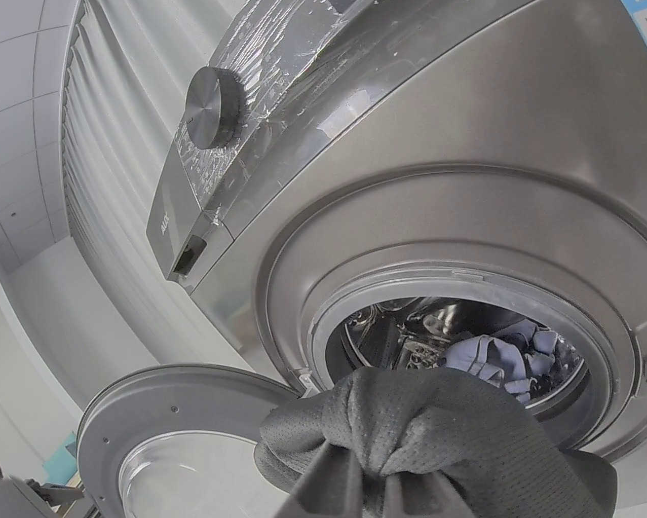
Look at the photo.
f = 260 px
**Question:** From the camera's viewpoint, is the spot at [146, 311] closer in than the spot at [251, 94]? Write 1 for yes and 0 for no.
**Answer:** 0

**Question:** From where the camera stands, is the spot at [508, 221] or the spot at [243, 290] closer?
**Answer:** The spot at [508, 221], it seems.

**Question:** the camera and the spot at [316, 70] more than 70 mm apart? Write 1 for yes and 0 for no.
**Answer:** 1

**Question:** Find the distance between the spot at [465, 245] and the camera.
**Answer:** That's 148 mm.

